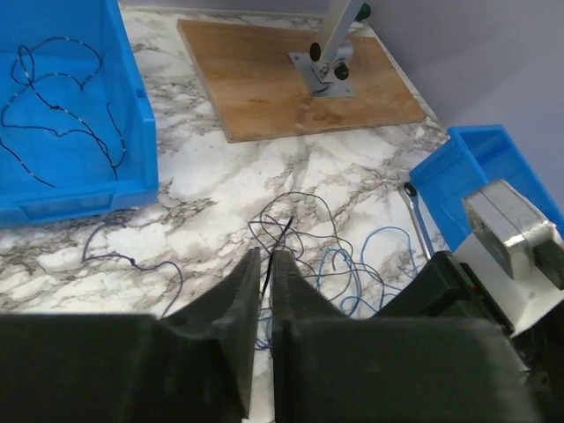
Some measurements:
Input: Does moving the blue bin near (57,166) to the image centre require decreasing its x-coordinate?
Output: no
Input: Between saying the blue bin near (57,166) is on the photo's right and saying it is on the photo's left, which is the mistake, the second or the first?
Output: the first
